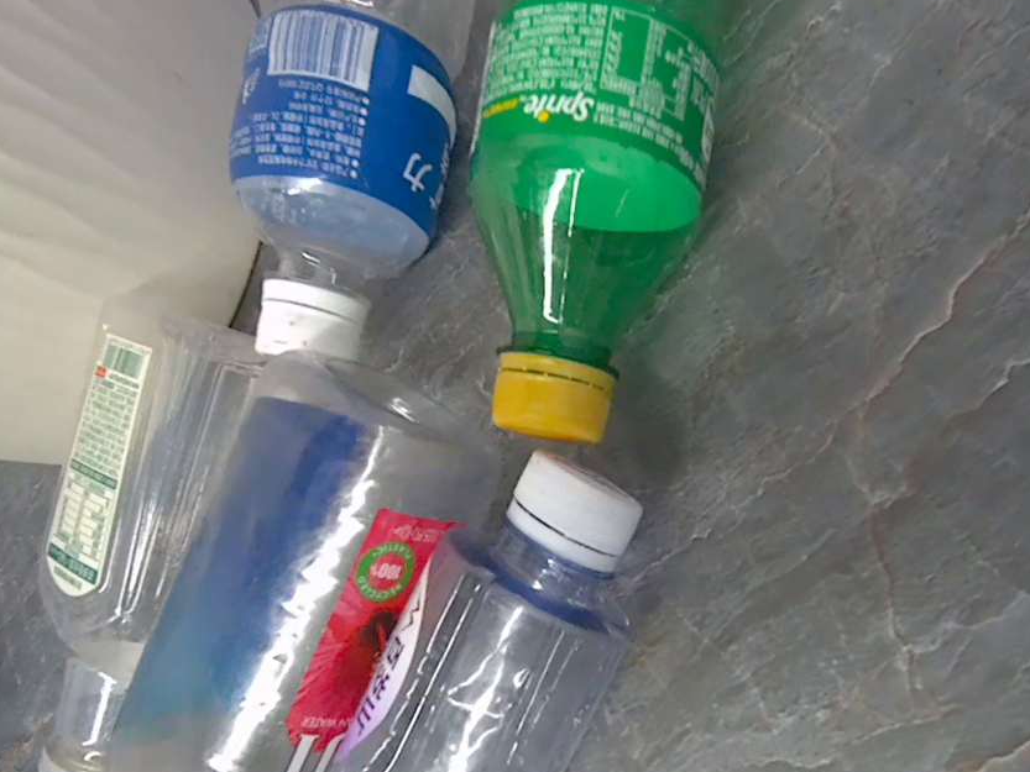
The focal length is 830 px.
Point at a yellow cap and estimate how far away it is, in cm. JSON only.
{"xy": [550, 392], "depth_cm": 20.4}
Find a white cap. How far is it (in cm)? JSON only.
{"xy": [566, 505], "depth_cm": 20.1}
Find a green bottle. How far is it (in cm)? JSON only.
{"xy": [600, 88], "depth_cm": 18.9}
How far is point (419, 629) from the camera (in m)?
0.203
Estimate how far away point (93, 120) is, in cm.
25.7
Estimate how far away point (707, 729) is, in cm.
22.3
